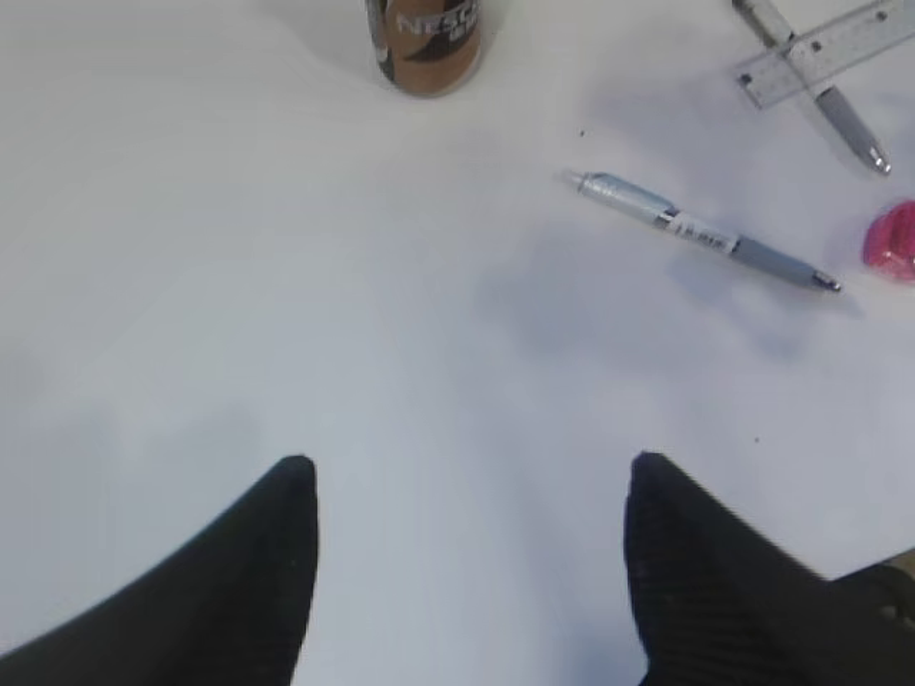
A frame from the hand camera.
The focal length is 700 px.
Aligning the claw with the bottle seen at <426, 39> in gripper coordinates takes 19 millimeters left and 77 millimeters up.
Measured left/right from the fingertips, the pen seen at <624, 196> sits 81 millimeters right.
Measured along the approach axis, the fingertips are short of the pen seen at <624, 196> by 260 millimeters.
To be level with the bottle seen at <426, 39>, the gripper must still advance 259 millimeters.
